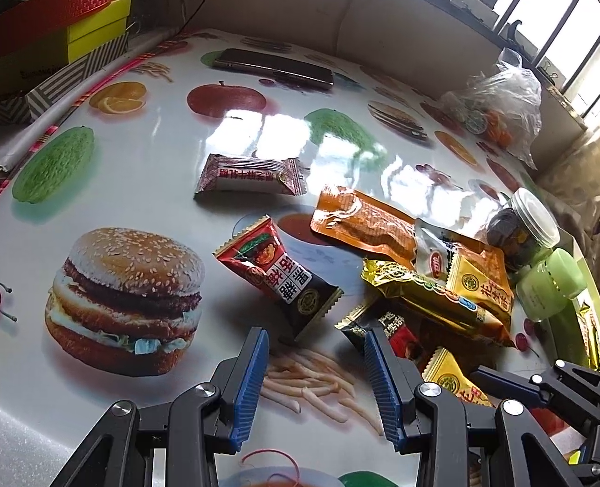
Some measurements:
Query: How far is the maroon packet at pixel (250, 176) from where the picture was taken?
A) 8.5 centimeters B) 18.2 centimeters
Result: B)
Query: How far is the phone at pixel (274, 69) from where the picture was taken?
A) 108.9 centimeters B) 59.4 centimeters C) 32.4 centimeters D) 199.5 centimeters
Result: C)
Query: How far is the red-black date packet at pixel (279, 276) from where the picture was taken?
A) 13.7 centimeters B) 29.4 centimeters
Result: A)
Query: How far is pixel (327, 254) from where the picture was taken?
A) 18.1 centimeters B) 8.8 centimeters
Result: A)
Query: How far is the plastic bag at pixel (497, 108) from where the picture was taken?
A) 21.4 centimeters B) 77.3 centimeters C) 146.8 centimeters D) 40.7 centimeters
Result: D)
